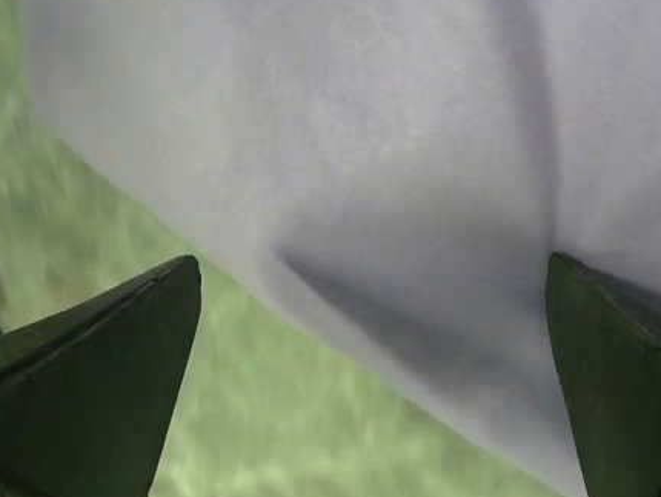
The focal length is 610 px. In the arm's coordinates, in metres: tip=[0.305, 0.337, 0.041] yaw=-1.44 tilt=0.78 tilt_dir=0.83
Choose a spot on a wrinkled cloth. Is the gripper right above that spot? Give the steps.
Wrinkled cloth: at (395, 68)
Spot straight below the gripper: (415, 244)
Offset right in the image ≈ -0.008 m
Offset up in the image ≈ 0.047 m
Image right, in the arm's axes = (cos(yaw), sin(yaw)) = (cos(-1.44), sin(-1.44)) = (0.130, -0.991)
Image up, in the arm's axes = (-sin(yaw), cos(yaw)) = (0.991, 0.130)
Move = offset right × image right + offset up × image up = -0.008 × (0.130, -0.991) + 0.047 × (0.991, 0.130) = (0.046, 0.014) m
New position = tip + move = (0.305, 0.337) + (0.046, 0.014) = (0.351, 0.351) m
Length of the move = √(0.046² + 0.014²) = 0.048 m
Lined up (within 0.02 m)? 0.048 ≥ 0.02, so no
